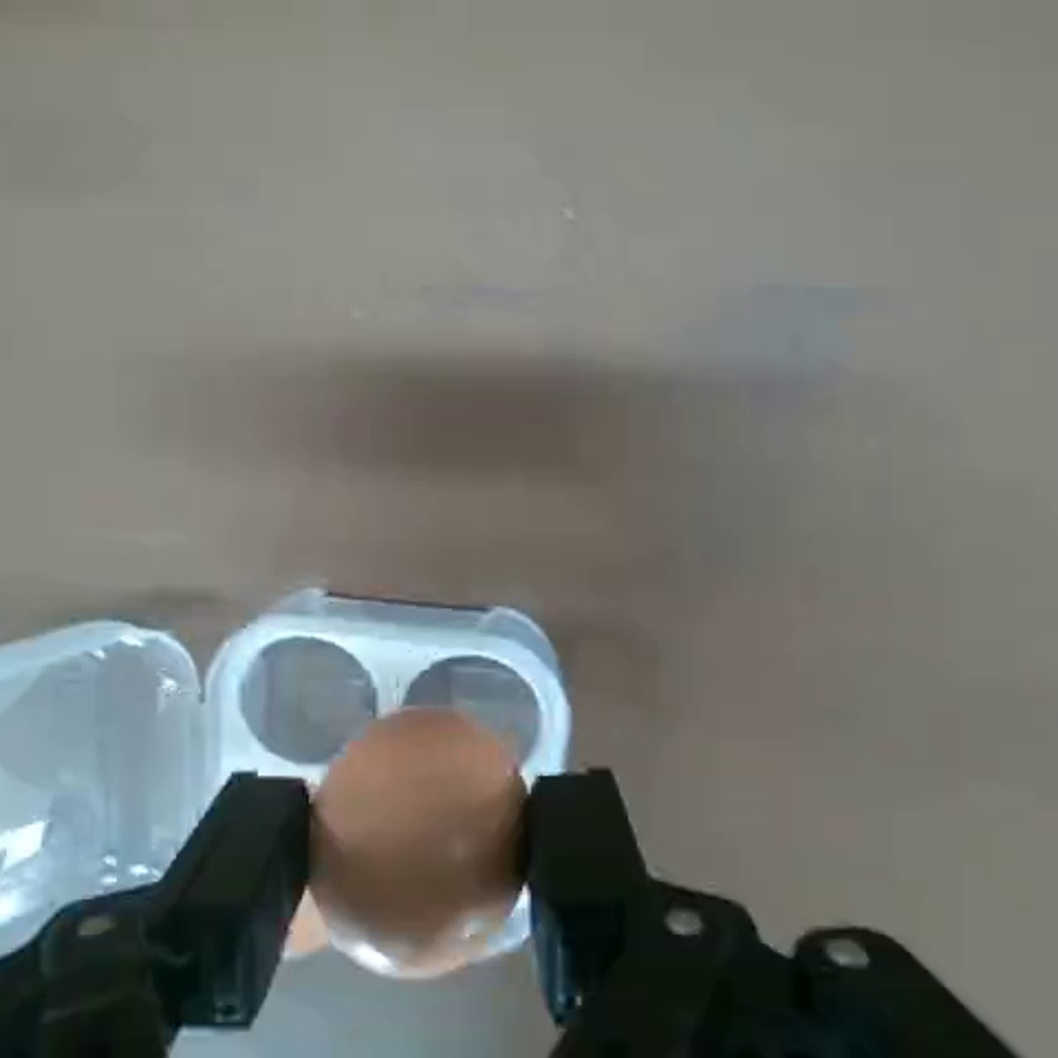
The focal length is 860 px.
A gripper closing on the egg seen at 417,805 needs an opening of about 1.2 inches.
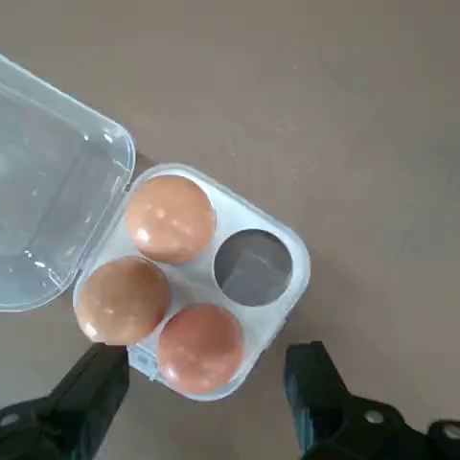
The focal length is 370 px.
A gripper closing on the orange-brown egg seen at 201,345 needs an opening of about 1.7 inches.
